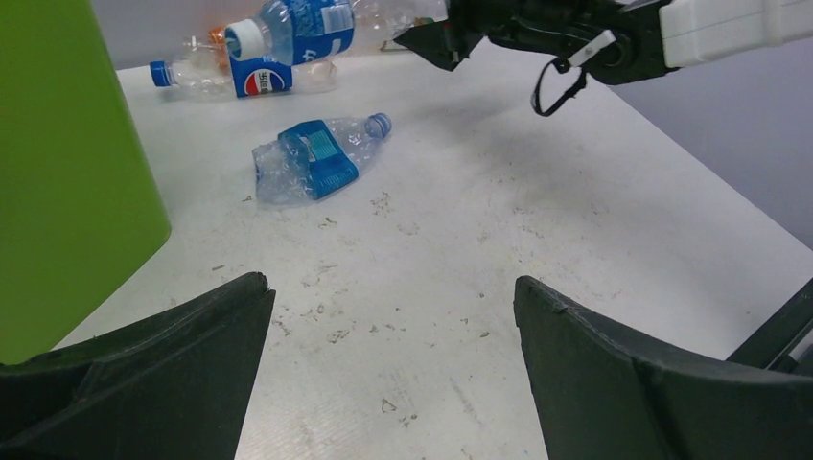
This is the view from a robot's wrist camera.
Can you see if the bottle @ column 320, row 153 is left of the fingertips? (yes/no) Yes
